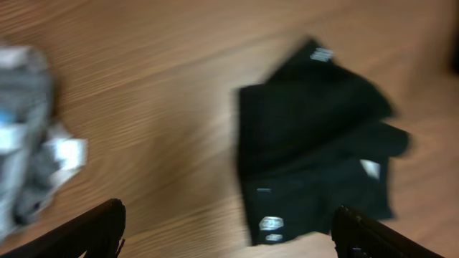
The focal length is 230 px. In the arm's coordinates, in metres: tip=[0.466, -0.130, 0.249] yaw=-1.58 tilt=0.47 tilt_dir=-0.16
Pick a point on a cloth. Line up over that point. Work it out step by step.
Cloth: at (318, 144)
Where the gripper would land: (216, 153)
Offset right in the image ≈ 0.132 m
Offset up in the image ≈ 0.017 m
Image right, in the arm's axes = (cos(yaw), sin(yaw)) = (cos(-1.58), sin(-1.58)) = (-0.009, -1.000)
Image up, in the arm's axes = (-sin(yaw), cos(yaw)) = (1.000, -0.009)
Move = offset right × image right + offset up × image up = 0.132 × (-0.009, -1.000) + 0.017 × (1.000, -0.009) = (0.016, -0.132) m
Goal = tip + move = (0.466, -0.130) + (0.016, -0.132) = (0.482, -0.262) m
Distance to move = √(0.016² + (-0.132)²) = 0.133 m
Lined up before the move (within 0.02 m)? 0.133 ≥ 0.02, so no
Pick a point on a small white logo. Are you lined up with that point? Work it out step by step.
Small white logo: at (323, 54)
Where the gripper would land: (216, 153)
Offset right in the image ≈ 0.156 m
Offset up in the image ≈ 0.148 m
Image right, in the arm's axes = (cos(yaw), sin(yaw)) = (cos(-1.58), sin(-1.58)) = (-0.009, -1.000)
Image up, in the arm's axes = (-sin(yaw), cos(yaw)) = (1.000, -0.009)
Move = offset right × image right + offset up × image up = 0.156 × (-0.009, -1.000) + 0.148 × (1.000, -0.009) = (0.147, -0.157) m
Goal = tip + move = (0.466, -0.130) + (0.147, -0.157) = (0.613, -0.287) m
Distance to move = √(0.147² + (-0.157)²) = 0.215 m
Lined up (within 0.02 m)? 0.215 ≥ 0.02, so no
